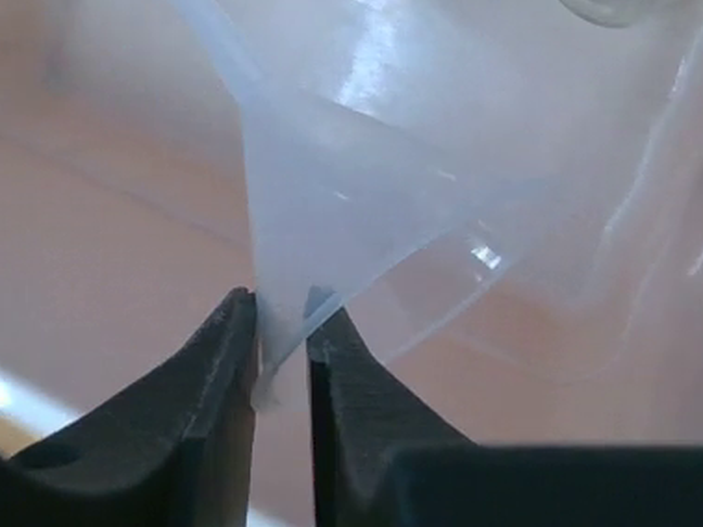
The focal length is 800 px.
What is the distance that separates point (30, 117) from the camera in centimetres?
29.8

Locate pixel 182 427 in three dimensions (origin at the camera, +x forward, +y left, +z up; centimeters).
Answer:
(8.3, 1.8, -1.7)

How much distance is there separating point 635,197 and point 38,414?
0.626 ft

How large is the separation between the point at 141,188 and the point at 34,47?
0.295 feet

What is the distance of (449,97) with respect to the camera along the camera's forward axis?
0.894 ft

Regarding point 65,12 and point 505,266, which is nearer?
point 505,266

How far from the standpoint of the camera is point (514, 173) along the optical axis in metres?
0.270

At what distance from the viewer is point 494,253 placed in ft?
0.897

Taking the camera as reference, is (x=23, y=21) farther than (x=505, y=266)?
Yes

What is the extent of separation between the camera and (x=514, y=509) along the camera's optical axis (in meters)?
0.033

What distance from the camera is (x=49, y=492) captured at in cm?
4.4

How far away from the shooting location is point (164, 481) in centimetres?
6.4

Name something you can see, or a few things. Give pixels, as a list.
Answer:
- funnel (353, 195)

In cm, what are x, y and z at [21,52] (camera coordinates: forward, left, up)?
(31.1, 13.4, 8.5)

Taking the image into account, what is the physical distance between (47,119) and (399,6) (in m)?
0.142

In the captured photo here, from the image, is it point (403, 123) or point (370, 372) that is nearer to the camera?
point (370, 372)

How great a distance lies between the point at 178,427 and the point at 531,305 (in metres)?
0.210

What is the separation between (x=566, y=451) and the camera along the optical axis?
0.034m
